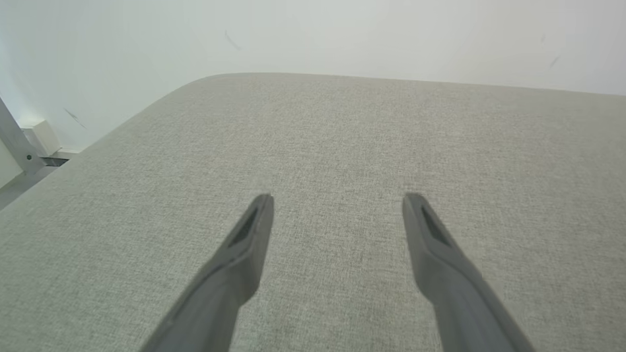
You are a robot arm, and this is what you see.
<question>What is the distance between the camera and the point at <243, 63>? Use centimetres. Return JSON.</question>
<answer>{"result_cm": 66.2}</answer>
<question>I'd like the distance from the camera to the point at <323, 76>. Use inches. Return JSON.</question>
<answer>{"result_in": 18.4}</answer>
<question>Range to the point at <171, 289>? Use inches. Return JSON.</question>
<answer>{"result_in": 7.6}</answer>
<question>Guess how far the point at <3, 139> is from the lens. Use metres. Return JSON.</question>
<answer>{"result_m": 0.716}</answer>
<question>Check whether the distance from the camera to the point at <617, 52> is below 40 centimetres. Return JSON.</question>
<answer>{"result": false}</answer>
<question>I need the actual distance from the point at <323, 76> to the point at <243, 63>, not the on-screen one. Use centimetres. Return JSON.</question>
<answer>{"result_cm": 26.3}</answer>
